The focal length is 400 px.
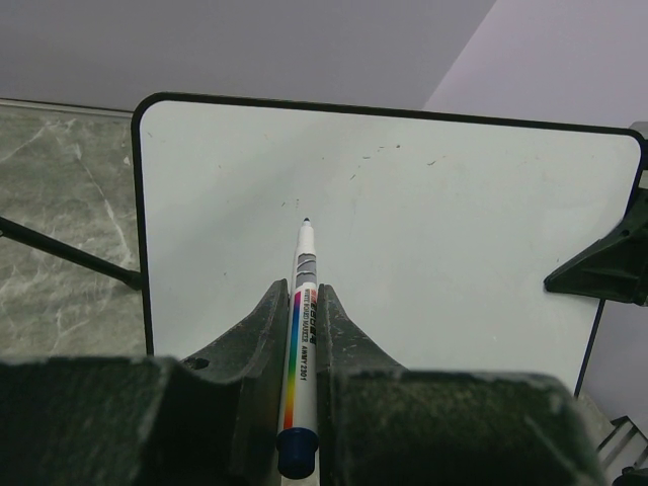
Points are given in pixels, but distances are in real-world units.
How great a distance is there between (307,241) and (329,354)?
0.102 meters

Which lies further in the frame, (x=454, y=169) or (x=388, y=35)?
(x=388, y=35)

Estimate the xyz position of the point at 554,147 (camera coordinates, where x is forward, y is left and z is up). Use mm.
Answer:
(328, -193, 82)

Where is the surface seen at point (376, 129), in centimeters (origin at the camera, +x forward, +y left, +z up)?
(29.6, -4.0, 8.7)

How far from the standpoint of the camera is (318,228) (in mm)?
306

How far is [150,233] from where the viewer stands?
0.283 m

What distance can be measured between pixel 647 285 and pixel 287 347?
0.369 metres

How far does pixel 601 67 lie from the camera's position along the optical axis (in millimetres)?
642

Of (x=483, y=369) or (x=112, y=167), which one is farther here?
(x=112, y=167)

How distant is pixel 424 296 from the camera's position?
0.341 meters

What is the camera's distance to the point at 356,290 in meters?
0.326

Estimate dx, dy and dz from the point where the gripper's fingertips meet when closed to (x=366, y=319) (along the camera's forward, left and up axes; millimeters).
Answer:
(185, -42, -44)

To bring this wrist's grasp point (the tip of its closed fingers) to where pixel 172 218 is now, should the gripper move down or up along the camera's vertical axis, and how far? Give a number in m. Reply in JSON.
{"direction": "up", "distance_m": 0.037}

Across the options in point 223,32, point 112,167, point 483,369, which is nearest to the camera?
point 483,369

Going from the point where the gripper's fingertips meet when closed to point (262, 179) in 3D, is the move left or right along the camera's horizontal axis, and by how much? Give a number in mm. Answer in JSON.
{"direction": "left", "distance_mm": 38}

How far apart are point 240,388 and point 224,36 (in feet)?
2.222

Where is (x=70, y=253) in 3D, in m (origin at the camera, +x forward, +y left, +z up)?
(0.345, 0.222, -0.007)

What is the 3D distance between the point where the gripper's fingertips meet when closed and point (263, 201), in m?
0.157

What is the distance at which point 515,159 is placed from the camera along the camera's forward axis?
0.324 meters

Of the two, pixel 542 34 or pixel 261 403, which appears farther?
pixel 542 34

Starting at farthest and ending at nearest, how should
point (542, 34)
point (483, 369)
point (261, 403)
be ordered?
point (542, 34) > point (483, 369) > point (261, 403)

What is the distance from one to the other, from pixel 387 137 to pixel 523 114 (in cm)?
58.4

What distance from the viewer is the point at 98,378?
0.112 feet

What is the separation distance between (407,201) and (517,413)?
0.292m

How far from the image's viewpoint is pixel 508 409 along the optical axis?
33 millimetres

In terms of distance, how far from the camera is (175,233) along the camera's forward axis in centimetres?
28.6

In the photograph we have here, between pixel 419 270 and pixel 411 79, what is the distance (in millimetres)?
640
